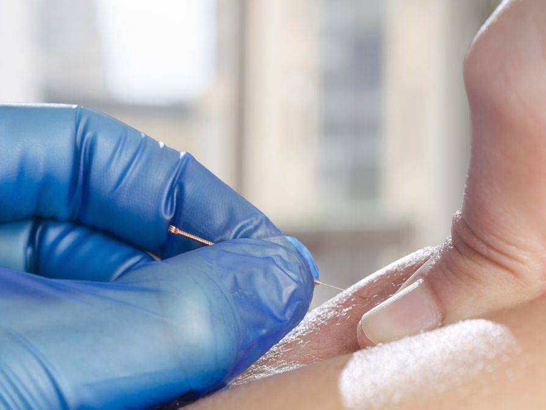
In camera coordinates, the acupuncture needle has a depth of 18 cm.
